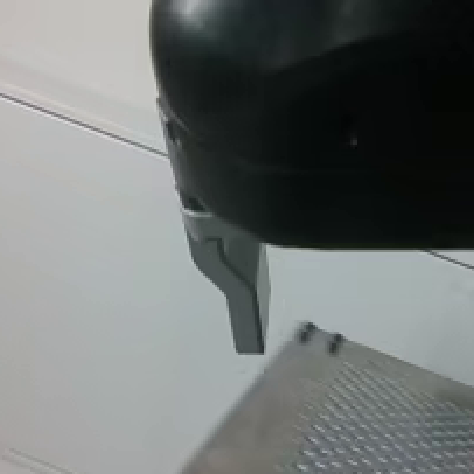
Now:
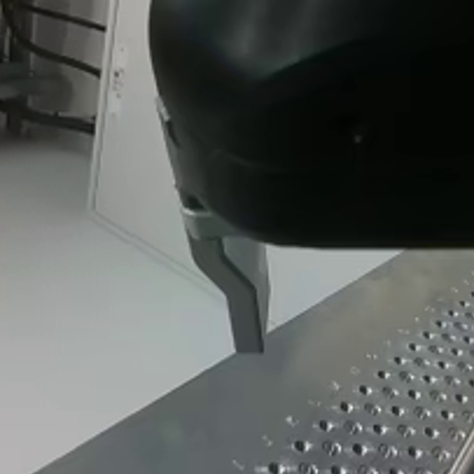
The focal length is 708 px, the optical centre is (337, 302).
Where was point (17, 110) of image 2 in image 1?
out of view
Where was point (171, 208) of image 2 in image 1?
out of view
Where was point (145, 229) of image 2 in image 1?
out of view
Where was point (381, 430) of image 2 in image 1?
out of view
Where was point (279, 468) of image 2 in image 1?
out of view
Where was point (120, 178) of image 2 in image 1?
out of view
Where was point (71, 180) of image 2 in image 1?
out of view
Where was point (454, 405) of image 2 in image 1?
out of view
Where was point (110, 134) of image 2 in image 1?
out of view
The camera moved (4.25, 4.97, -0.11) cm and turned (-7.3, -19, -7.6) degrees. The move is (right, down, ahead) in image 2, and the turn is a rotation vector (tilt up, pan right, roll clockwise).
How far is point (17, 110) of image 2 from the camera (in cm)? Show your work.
Match in image 1: out of view, so can't triangulate
Depth by eye ≈ 184.4 cm
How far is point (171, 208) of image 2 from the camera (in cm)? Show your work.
Match in image 1: out of view, so can't triangulate
Depth by eye ≈ 156.3 cm
